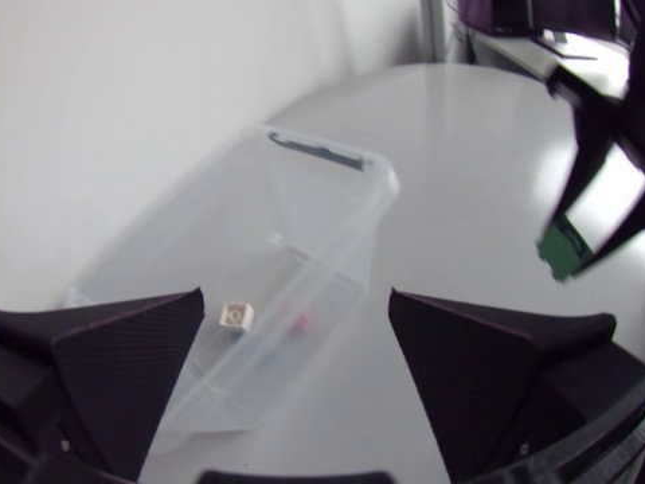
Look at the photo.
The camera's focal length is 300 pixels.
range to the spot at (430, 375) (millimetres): 78
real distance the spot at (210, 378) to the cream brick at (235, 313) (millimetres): 207
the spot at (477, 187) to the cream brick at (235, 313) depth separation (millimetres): 85
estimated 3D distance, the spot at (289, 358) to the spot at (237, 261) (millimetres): 137
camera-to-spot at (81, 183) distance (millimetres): 402
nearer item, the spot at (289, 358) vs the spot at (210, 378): spot at (210, 378)
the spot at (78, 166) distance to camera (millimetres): 386
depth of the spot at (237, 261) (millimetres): 375
